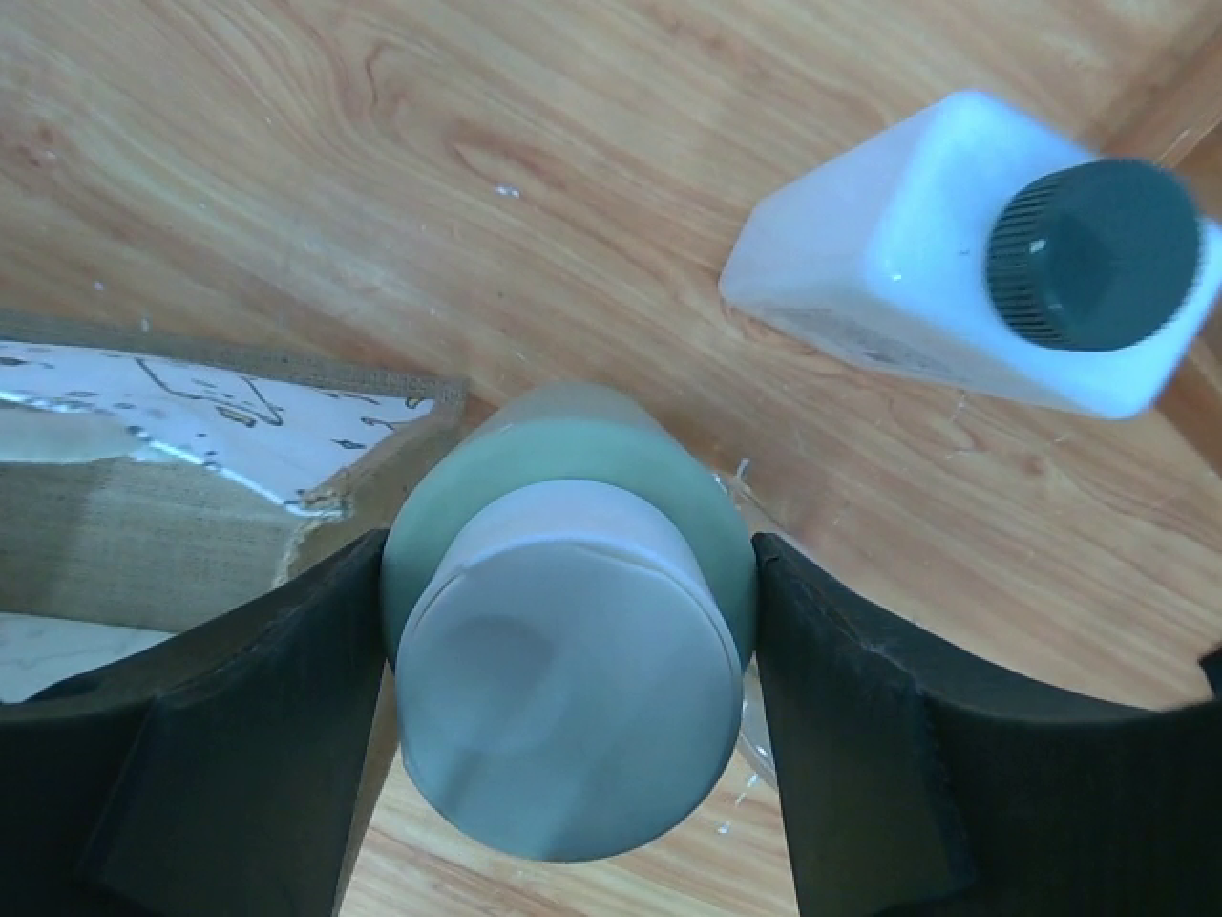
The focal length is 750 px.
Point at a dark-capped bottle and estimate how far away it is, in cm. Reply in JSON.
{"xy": [917, 249], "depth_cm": 15.1}
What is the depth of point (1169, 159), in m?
0.261
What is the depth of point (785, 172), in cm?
30.2
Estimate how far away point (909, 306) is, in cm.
15.6
